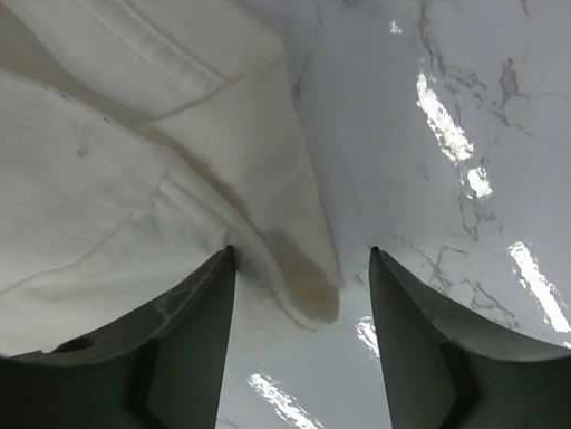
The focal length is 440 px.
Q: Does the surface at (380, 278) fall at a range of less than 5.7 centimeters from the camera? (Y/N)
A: N.
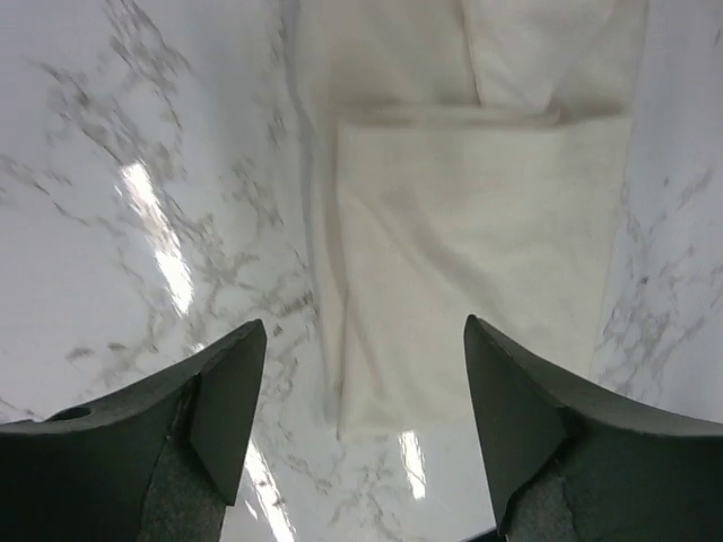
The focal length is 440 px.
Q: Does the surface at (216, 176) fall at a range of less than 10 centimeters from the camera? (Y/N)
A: N.
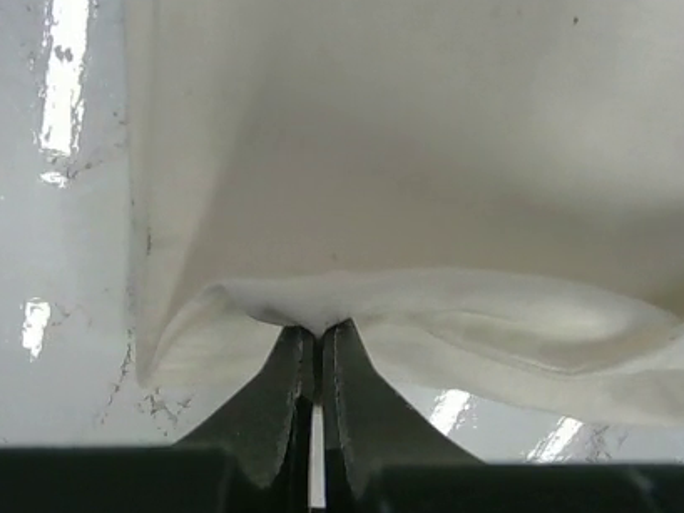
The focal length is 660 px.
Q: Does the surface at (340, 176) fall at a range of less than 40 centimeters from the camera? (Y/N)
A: Y.
